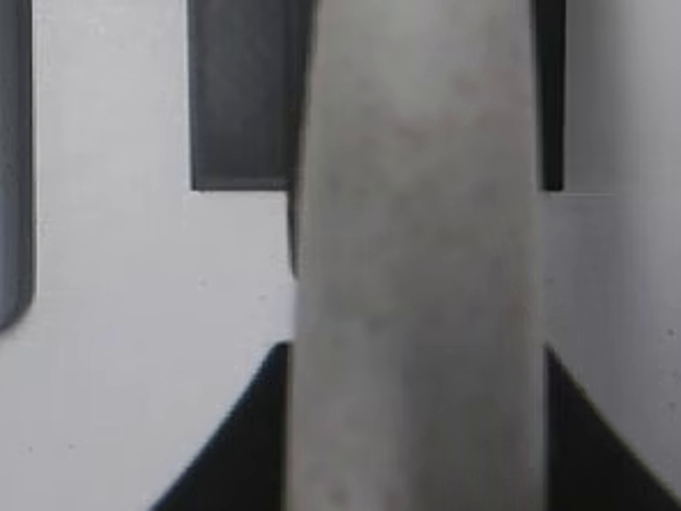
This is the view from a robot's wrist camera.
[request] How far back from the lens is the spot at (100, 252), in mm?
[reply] 242 mm.
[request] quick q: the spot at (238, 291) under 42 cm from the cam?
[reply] Yes.
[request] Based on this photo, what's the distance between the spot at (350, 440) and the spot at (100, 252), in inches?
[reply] 6.8 in.
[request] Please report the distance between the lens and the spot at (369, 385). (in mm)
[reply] 78 mm.
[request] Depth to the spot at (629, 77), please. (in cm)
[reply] 23.3 cm.
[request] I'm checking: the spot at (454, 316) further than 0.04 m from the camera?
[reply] Yes.
